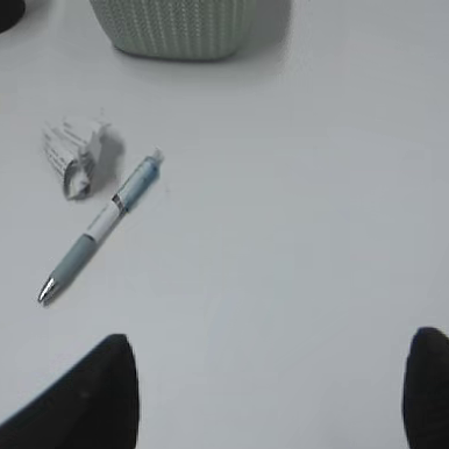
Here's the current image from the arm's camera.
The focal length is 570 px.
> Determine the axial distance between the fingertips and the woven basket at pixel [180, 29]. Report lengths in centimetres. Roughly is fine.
41
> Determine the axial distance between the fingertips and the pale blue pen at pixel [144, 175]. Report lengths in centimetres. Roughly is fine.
32
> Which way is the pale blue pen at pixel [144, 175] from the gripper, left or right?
left
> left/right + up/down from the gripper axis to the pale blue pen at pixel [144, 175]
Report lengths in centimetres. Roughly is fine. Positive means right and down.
[-9, 5]
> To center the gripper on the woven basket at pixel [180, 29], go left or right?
left
